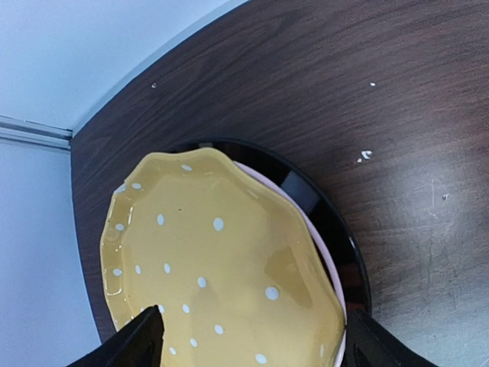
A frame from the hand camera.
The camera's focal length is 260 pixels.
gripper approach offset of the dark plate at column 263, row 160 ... 79 millimetres
